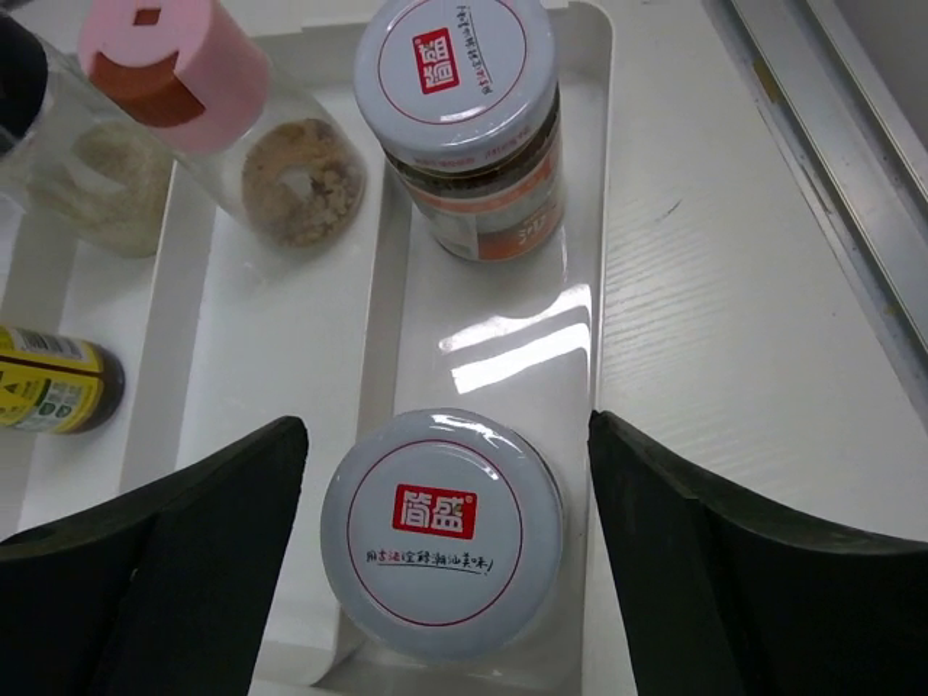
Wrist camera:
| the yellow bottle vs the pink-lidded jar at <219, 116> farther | the yellow bottle |
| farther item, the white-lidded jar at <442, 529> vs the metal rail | the metal rail |
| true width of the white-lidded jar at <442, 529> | 5.9 cm |
